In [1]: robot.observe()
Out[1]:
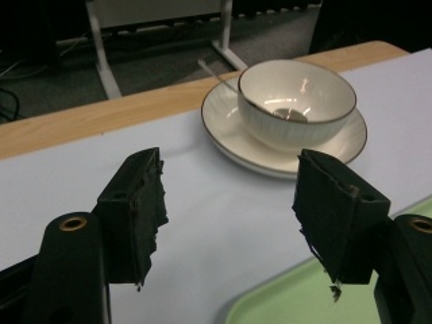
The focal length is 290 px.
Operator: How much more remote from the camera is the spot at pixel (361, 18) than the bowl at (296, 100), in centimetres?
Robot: about 100.6 cm
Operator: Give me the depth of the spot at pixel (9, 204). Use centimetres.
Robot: about 26.3 cm
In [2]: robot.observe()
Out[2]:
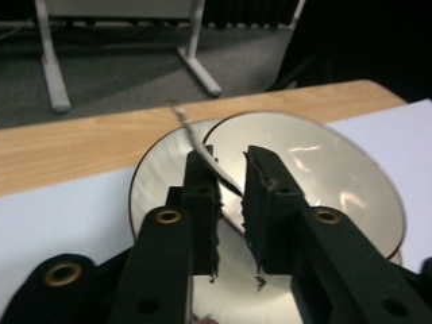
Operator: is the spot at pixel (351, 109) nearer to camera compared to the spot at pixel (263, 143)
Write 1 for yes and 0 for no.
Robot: 0
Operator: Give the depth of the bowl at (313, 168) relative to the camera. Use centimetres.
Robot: about 20.6 cm
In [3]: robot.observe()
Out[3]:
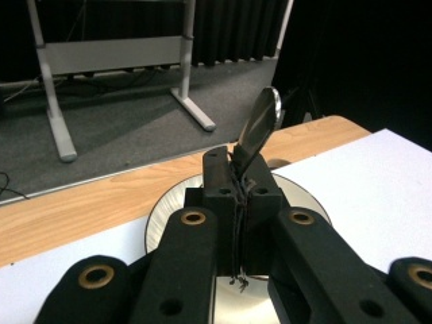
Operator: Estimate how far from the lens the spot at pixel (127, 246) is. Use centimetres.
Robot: about 28.0 cm
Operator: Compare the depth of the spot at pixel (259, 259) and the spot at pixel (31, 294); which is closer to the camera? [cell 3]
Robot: the spot at pixel (259, 259)
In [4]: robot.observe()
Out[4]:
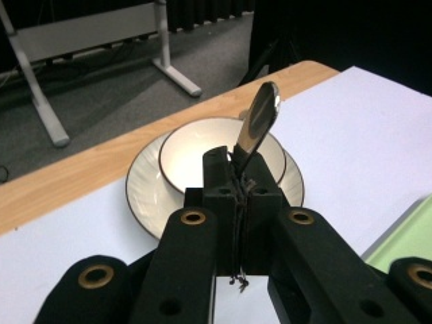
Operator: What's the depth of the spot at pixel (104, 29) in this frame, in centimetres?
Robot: about 147.7 cm
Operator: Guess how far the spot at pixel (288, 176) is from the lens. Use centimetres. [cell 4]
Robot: about 31.4 cm
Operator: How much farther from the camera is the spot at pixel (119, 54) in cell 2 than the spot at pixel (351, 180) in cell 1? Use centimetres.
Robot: 153.3 cm
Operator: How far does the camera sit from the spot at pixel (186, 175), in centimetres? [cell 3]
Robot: about 40.1 cm
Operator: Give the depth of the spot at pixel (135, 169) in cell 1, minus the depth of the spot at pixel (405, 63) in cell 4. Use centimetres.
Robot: -89.0 cm
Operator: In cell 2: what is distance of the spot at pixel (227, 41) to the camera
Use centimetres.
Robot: about 208.8 cm
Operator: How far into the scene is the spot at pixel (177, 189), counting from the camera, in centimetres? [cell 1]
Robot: about 28.9 cm
